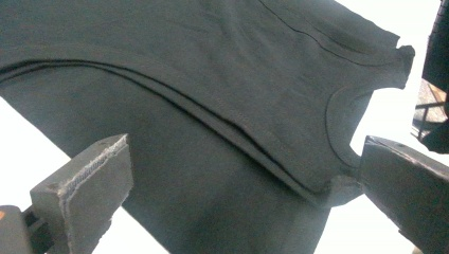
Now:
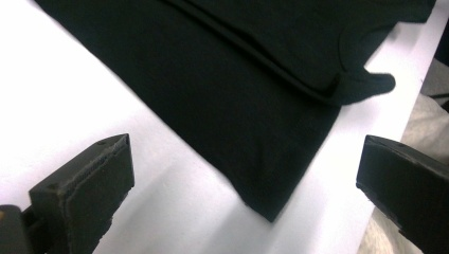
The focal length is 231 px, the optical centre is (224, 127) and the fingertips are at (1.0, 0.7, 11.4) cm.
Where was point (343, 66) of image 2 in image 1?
[332, 146]
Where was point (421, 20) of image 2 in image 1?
[401, 87]
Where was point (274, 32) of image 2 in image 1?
[263, 115]
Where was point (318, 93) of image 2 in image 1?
[310, 193]
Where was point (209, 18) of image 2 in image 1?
[197, 107]
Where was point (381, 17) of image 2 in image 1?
[365, 85]
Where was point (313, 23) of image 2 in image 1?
[301, 97]
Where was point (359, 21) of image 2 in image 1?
[344, 91]
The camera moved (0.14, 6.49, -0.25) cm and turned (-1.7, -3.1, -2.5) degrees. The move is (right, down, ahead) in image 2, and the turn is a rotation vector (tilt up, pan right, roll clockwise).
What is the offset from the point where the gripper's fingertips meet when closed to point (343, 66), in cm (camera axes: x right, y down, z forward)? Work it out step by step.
Match in image 1: (332, 146)
Lens distortion: small
Without the rotation = (332, 146) rotated by (1.7, 3.1, 2.5) degrees = (347, 145)
Parallax in y = 145 - 66 = 79 px
Pixels from centre = 145 - 127 = 18 px
Depth = (focal length * move down - pixels from centre * move ahead) / parallax = (231 * 6.49 - 18 * (-0.25)) / 79 = (1499.19 - (-4.5)) / 79 = 1503.69 / 79 = 19.0 cm
Right of the camera = (x - centre x) * depth / focal length = (343 - 224) * 19.0 / 231 = 9.8 cm
Down from the camera = (y - centre y) * depth / focal length = (66 - 127) * 19.0 / 231 = -5.0 cm
From the fingertips = (right, down, depth) - fingertips = (9.8, -5.0, 19.0) - (1.0, 0.7, 11.4) = (8.8, -5.7, 7.6) cm
If I closed now, would that point be between the fingertips? no
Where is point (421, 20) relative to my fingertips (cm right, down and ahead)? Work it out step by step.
Match in image 1: (401, 87)
Lens distortion: small
Without the rotation = (401, 87) rotated by (1.7, 3.1, 2.5) degrees = (425, 86)
Parallax in y = 86 - 20 = 66 px
Pixels from centre = 86 - 127 = -41 px
Depth = (focal length * move down - pixels from centre * move ahead) / parallax = (231 * 6.49 - (-41) * (-0.25)) / 66 = (1499.19 - 10.25) / 66 = 1488.94 / 66 = 22.6 cm
Right of the camera: about 19.5 cm
Down from the camera: about -10.6 cm
From the fingertips = (right, down, depth) - fingertips = (19.5, -10.6, 22.6) - (1.0, 0.7, 11.4) = (18.5, -11.3, 11.2) cm
If I closed now, would that point be between the fingertips? no
